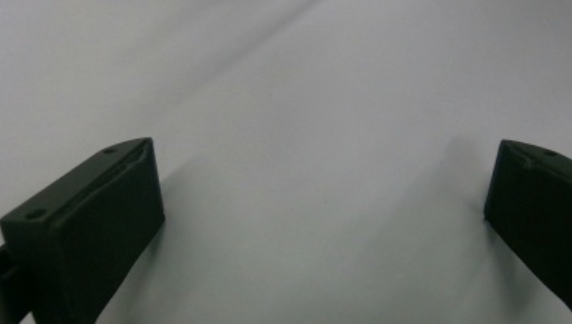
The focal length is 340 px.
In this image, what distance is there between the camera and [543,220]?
0.225 feet

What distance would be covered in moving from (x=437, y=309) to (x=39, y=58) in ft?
0.500

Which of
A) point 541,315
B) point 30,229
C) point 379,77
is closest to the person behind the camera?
point 30,229

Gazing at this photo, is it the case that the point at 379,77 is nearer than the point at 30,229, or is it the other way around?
the point at 30,229

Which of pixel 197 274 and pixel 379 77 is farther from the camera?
pixel 379 77

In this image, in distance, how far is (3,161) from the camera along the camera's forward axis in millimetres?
108

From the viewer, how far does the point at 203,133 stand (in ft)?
0.361

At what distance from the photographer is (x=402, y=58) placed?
119 mm

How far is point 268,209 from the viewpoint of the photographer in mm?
100

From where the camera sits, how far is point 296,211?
10.0cm

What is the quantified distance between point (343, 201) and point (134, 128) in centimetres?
7.1

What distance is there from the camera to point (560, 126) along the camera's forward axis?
0.351ft

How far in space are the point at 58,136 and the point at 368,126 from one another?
0.327 ft

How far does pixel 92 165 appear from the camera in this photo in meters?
0.072

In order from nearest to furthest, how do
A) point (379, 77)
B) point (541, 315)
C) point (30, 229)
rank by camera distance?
point (30, 229) → point (541, 315) → point (379, 77)

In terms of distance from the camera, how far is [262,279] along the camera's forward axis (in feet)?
0.305

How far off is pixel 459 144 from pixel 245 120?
7.0 cm

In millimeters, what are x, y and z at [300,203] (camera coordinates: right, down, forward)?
(4, 12, 101)

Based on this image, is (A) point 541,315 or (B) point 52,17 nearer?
(A) point 541,315

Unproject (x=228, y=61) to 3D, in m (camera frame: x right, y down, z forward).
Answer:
(-0.020, -0.036, 0.120)

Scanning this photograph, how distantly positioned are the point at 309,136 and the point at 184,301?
0.195 ft

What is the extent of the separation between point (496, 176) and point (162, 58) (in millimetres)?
112

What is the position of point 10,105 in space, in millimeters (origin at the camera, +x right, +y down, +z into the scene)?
(-91, -19, 116)
